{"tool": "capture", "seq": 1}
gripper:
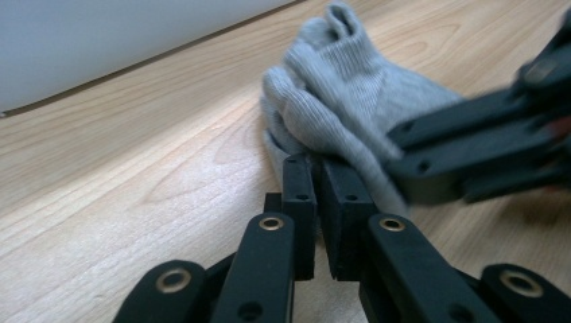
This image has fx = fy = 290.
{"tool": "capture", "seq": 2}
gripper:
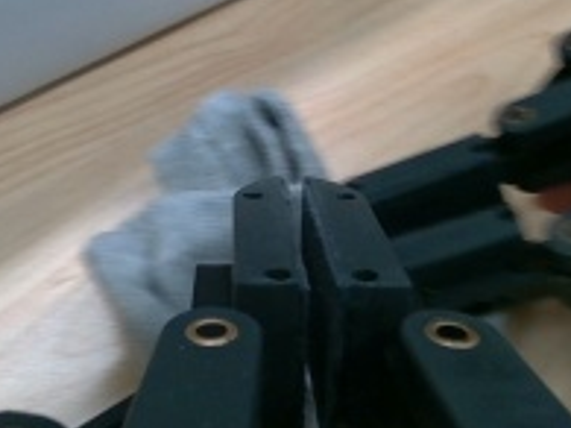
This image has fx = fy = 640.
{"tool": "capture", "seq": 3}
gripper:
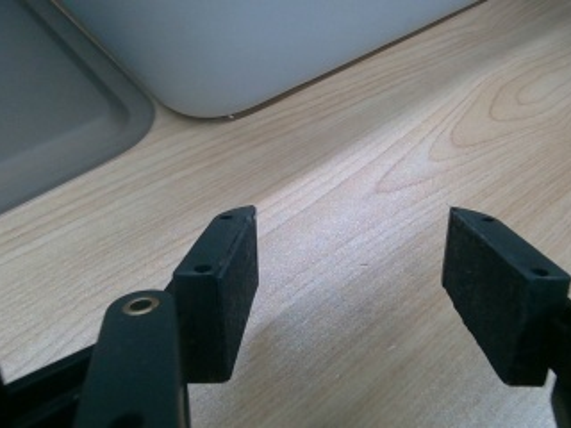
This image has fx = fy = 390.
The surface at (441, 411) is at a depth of 4.0 inches.
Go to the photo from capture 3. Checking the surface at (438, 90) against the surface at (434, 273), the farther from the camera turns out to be the surface at (438, 90).
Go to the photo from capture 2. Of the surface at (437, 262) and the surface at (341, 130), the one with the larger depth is the surface at (341, 130).
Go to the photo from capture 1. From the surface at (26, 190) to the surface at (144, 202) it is 1.6 inches.
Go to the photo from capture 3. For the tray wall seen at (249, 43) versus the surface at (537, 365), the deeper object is the tray wall seen at (249, 43).
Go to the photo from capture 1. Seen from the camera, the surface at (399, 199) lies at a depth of 3.5 inches.
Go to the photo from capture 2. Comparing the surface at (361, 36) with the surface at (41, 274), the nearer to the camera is the surface at (41, 274).
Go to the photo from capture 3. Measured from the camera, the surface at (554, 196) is 5.7 inches away.
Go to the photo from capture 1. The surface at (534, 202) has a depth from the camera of 5.5 inches.
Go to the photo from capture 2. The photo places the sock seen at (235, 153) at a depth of 5.2 inches.
